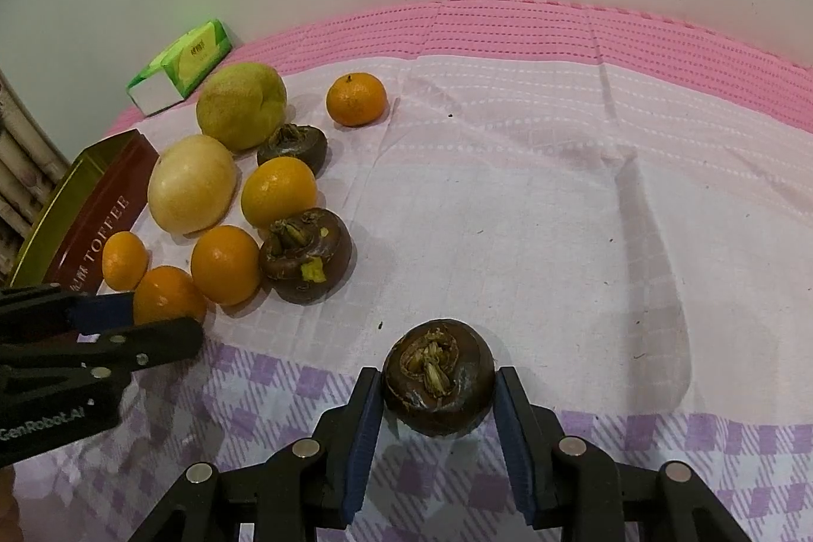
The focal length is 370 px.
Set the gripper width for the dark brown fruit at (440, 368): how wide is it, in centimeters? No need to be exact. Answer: Approx. 3 cm.
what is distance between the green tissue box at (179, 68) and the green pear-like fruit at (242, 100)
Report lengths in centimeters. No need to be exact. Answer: Approx. 27 cm.
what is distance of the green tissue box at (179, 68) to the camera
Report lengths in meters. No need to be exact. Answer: Approx. 0.31 m.
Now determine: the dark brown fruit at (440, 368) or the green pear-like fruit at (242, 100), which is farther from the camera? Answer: The green pear-like fruit.
